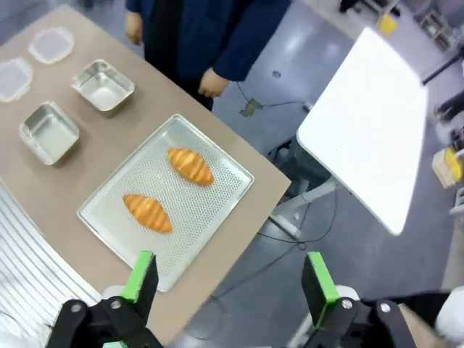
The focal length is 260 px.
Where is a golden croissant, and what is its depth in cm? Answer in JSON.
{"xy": [147, 210], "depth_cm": 60.5}
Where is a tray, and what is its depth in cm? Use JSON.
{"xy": [197, 209], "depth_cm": 69.0}
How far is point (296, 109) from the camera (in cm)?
206.1
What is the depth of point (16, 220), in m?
0.640
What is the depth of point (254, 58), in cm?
74.7
